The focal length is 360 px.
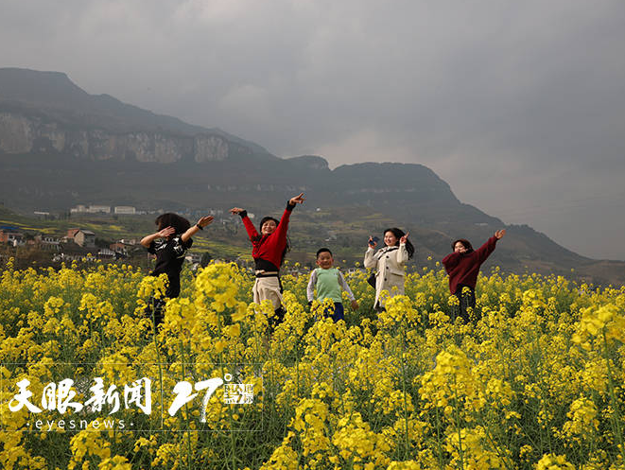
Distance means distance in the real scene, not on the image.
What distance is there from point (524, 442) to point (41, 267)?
14780mm

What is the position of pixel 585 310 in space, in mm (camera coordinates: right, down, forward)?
(1756, 489, 2343)

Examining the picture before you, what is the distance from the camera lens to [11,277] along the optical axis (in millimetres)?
10654

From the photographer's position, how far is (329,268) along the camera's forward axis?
23.2 feet

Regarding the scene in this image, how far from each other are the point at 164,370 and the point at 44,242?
2073cm

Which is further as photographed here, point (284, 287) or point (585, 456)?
point (284, 287)

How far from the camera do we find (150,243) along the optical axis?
5.95 metres

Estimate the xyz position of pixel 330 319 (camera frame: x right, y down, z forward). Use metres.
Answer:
(0.21, 1.00, 4.26)

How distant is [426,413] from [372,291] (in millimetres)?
6773

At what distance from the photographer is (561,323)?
6634 mm

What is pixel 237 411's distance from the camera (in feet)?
11.8

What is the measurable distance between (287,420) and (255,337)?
1.38 metres

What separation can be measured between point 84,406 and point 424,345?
15.1ft

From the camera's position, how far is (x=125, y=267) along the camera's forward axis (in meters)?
12.3

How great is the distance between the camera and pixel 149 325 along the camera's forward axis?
5.27m

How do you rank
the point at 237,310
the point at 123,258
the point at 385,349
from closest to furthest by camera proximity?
the point at 237,310 < the point at 385,349 < the point at 123,258

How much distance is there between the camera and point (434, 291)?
10.5 metres

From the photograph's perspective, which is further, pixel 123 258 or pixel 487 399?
pixel 123 258

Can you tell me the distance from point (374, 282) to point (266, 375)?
3864 mm

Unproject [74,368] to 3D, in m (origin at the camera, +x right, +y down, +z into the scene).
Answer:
(-3.13, 1.76, 4.68)

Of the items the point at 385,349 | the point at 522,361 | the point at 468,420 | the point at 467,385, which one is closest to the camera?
the point at 467,385

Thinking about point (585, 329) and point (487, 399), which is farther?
point (487, 399)

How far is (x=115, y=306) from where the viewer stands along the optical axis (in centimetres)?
829
